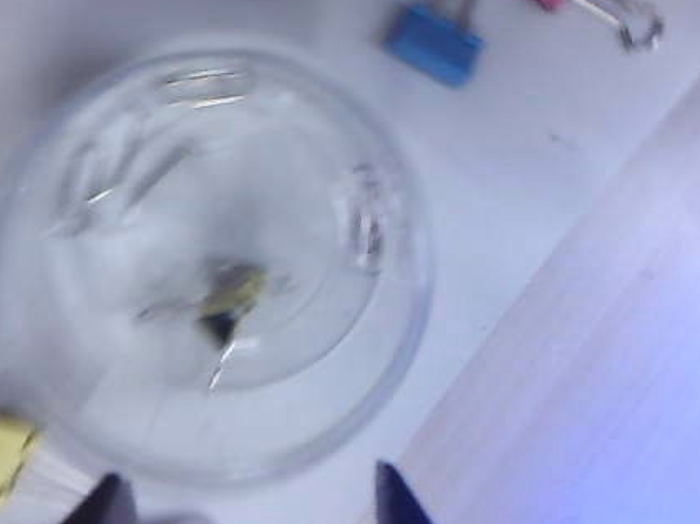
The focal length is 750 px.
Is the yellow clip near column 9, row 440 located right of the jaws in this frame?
no
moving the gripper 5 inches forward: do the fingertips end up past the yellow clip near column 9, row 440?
yes
